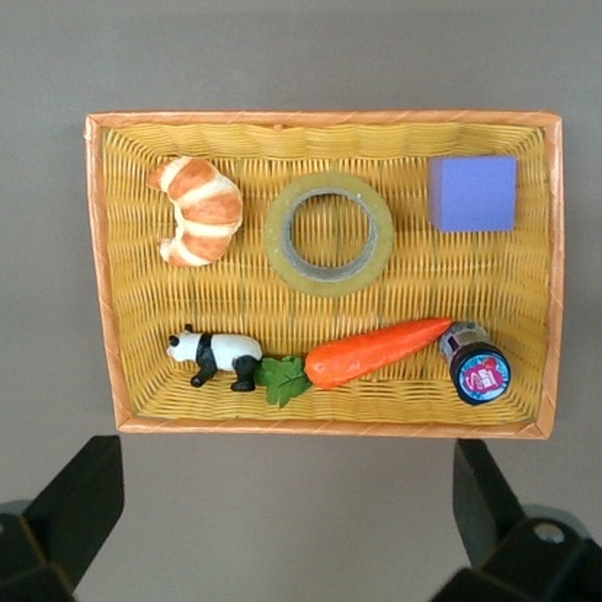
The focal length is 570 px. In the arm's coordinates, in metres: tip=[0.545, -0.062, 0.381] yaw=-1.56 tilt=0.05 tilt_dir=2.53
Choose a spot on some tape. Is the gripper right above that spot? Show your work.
Tape: pixel (310, 278)
Spot straight below the gripper: (323, 280)
Error right in the image: about -0.012 m
Error up in the image: about 0.001 m
Image right, in the arm's axes = (cos(yaw), sin(yaw)) = (cos(-1.56), sin(-1.56)) = (0.011, -1.000)
Image up, in the arm's axes = (-sin(yaw), cos(yaw)) = (1.000, 0.011)
Move = error right * image right + error up * image up = -0.012 * (0.011, -1.000) + 0.001 * (1.000, 0.011) = (0.001, 0.012) m
New position = tip + move = (0.545, -0.062) + (0.001, 0.012) = (0.546, -0.050) m
Length of the move = sqrt(0.001^2 + 0.012^2) = 0.012 m
Lined up (within 0.02 m)? 0.012 < 0.02, so yes
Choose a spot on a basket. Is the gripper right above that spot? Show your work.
Basket: pixel (498, 281)
Spot straight below the gripper: (323, 280)
Error right in the image: about 0.163 m
Error up in the image: about -0.012 m
Image right, in the arm's axes = (cos(yaw), sin(yaw)) = (cos(-1.56), sin(-1.56)) = (0.011, -1.000)
Image up, in the arm's axes = (-sin(yaw), cos(yaw)) = (1.000, 0.011)
Move = error right * image right + error up * image up = 0.163 * (0.011, -1.000) + (-0.012) * (1.000, 0.011) = (-0.010, -0.163) m
New position = tip + move = (0.545, -0.062) + (-0.010, -0.163) = (0.535, -0.225) m
Length of the move = sqrt((-0.010)^2 + (-0.163)^2) = 0.163 m
Lined up (within 0.02 m)? 0.163 >= 0.02, so no
